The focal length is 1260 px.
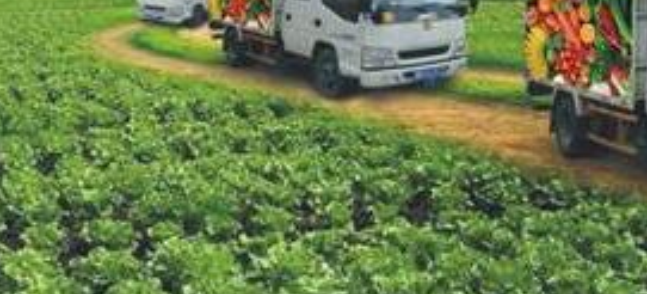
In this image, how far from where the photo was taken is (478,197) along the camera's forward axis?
14568mm

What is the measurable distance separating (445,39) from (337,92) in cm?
216

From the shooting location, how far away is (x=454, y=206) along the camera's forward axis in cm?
1404

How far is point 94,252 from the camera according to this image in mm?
11625

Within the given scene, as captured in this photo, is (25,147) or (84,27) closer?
(25,147)

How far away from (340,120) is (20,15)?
2916cm

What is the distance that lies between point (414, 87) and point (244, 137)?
6071 millimetres

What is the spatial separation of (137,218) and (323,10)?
10.1m

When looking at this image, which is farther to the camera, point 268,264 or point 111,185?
point 111,185

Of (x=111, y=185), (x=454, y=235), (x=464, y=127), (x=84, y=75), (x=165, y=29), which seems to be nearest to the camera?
(x=454, y=235)

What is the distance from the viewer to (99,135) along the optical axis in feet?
59.3

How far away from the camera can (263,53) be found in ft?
86.4

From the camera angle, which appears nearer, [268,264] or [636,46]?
[268,264]

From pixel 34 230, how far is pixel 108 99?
30.8 feet

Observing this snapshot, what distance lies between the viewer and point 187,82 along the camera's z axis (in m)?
24.8

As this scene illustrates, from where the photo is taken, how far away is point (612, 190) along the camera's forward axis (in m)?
14.8

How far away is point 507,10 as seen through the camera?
131 feet

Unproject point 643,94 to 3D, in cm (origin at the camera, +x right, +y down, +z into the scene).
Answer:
(387, -64, 1527)

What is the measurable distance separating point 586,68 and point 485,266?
6229 mm

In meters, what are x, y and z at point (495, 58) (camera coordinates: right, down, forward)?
(3.59, -1.85, 26.34)

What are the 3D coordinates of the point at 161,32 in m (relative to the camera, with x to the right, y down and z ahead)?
(-4.93, -3.48, 38.12)

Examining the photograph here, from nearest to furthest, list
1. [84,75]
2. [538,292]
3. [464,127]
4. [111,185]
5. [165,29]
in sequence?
[538,292]
[111,185]
[464,127]
[84,75]
[165,29]

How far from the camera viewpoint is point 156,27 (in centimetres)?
4023
